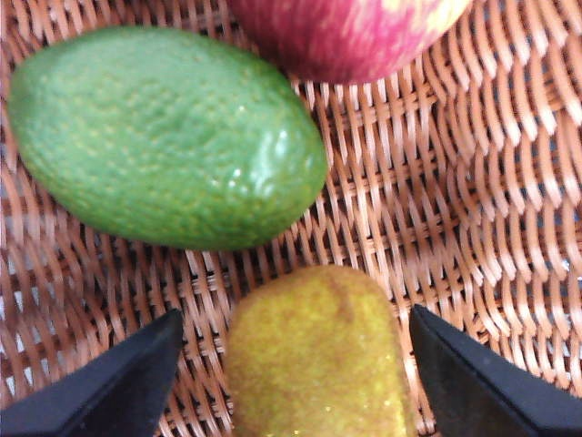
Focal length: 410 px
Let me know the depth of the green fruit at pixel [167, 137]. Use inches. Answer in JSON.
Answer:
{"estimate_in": 3.7}
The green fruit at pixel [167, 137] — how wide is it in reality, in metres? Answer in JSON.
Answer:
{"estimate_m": 0.053}
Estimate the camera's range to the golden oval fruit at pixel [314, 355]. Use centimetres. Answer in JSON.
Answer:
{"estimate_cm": 10.3}
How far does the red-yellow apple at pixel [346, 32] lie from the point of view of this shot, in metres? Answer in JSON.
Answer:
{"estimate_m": 0.095}
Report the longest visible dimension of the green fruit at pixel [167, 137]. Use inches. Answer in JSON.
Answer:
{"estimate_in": 3.2}
